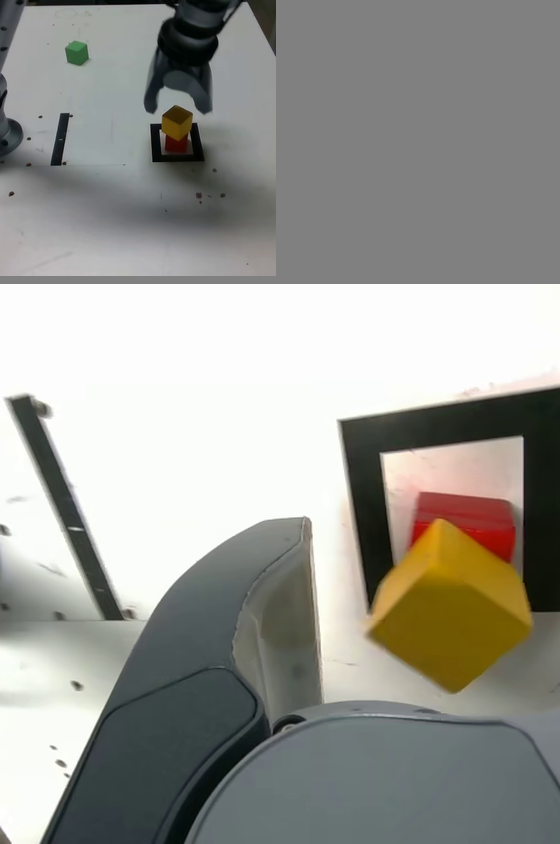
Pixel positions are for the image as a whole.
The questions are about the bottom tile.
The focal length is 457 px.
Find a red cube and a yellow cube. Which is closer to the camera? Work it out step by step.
Red cube: at (464, 519), depth ≈ 18.8 cm
Yellow cube: at (450, 606), depth ≈ 15.1 cm
Comparison: 15.1 < 18.8
Answer: yellow cube
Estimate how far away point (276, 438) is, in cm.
22.6
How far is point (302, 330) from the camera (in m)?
0.20
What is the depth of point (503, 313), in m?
0.18
